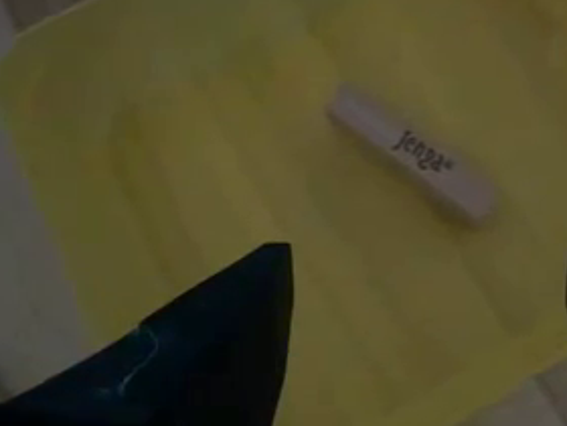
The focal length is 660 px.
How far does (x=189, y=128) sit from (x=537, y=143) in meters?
0.15

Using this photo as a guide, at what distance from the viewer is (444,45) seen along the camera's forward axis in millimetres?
283

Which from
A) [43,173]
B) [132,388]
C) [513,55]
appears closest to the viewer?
[132,388]

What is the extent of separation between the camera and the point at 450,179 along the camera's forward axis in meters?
0.24

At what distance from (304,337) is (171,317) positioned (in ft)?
0.63

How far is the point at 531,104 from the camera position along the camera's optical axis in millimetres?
270

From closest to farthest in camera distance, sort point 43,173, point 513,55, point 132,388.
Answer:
point 132,388 → point 43,173 → point 513,55

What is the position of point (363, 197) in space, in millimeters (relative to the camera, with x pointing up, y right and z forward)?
(6, 34, 277)

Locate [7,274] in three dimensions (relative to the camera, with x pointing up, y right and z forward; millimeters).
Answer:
(-25, -115, 299)

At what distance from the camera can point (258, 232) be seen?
0.926 feet

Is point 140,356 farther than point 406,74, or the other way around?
point 406,74

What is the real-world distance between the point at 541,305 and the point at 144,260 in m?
0.16

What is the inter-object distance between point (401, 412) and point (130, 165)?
0.506ft

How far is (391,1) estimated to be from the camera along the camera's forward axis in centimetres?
29.2

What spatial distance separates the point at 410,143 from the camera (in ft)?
0.82

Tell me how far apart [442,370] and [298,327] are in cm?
5.9

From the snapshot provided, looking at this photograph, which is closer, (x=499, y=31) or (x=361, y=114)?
(x=361, y=114)

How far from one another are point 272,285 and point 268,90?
0.21 meters

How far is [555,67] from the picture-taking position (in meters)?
0.27

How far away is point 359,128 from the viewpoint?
0.25 m

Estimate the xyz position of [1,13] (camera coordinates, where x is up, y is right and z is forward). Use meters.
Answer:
(0.096, -0.133, 0.328)

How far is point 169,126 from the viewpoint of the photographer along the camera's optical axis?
0.983 ft
